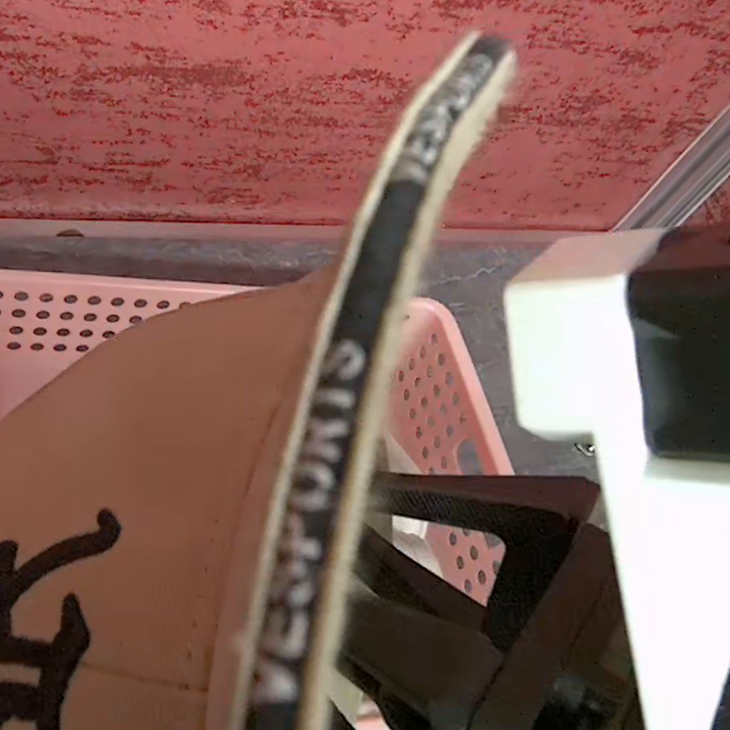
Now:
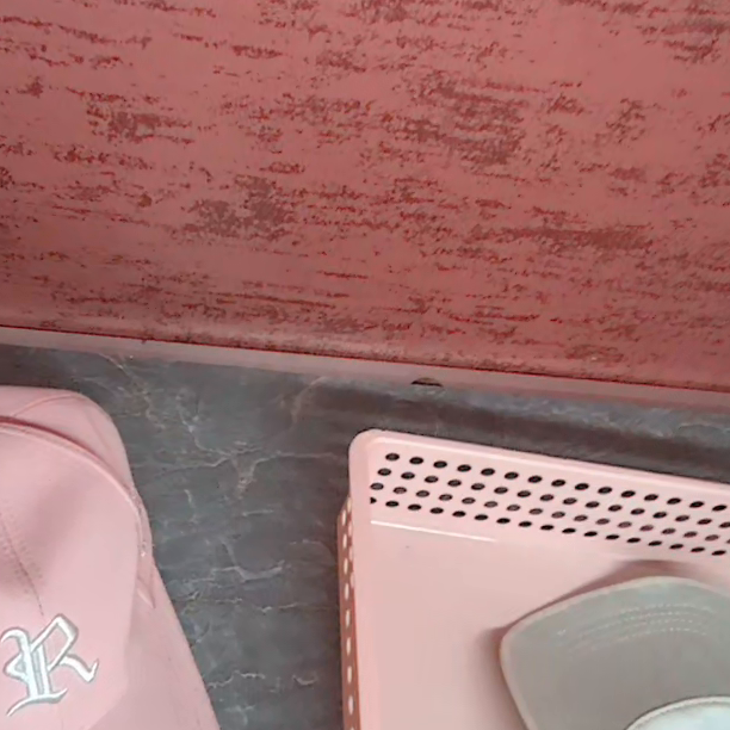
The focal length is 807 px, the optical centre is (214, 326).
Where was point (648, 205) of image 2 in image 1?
[239, 39]
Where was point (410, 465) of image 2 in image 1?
[17, 302]
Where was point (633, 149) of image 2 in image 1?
out of view
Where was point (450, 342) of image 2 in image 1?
[91, 194]
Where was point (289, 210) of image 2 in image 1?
out of view
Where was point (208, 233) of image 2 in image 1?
out of view
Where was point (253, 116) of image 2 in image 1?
out of view
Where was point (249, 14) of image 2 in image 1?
out of view
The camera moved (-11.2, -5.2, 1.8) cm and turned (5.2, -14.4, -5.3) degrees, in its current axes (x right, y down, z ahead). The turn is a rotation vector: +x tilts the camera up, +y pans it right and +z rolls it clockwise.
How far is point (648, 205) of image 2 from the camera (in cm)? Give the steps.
Same point in image 1: (239, 39)
Lens distortion: small, but non-square pixels can throw off triangulation
Estimated depth ≈ 52.4 cm
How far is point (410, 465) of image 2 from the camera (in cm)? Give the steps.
Same point in image 1: (17, 302)
Lens distortion: small, but non-square pixels can throw off triangulation
Estimated depth ≈ 48.2 cm
